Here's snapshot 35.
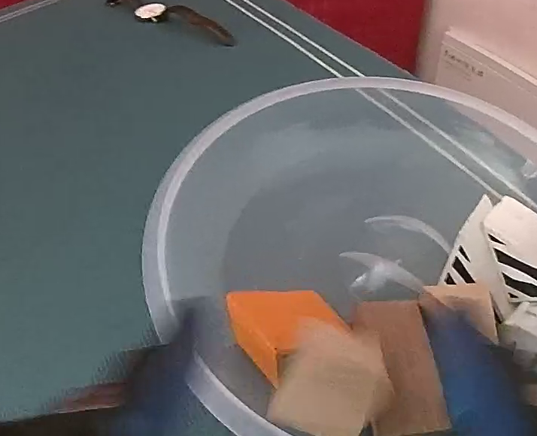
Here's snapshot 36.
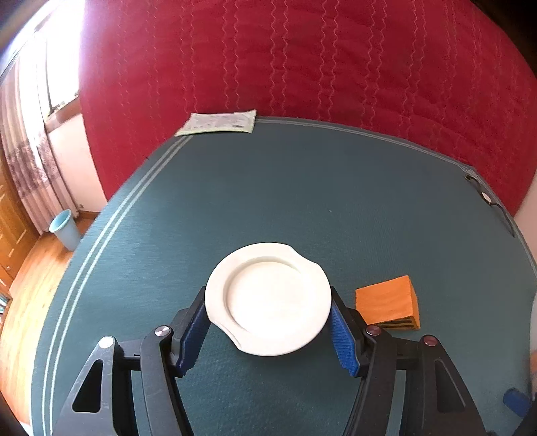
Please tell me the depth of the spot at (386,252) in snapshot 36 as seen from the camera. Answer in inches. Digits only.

6.5

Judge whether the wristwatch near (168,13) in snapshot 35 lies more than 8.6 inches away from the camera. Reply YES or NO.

YES

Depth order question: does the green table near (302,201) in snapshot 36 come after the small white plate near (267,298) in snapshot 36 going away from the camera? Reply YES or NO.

YES

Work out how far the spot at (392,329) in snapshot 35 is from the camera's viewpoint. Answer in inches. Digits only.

7.0

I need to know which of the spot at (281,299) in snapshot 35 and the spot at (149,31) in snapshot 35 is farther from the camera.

spot at (149,31) in snapshot 35

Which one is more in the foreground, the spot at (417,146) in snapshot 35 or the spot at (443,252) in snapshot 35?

spot at (443,252) in snapshot 35

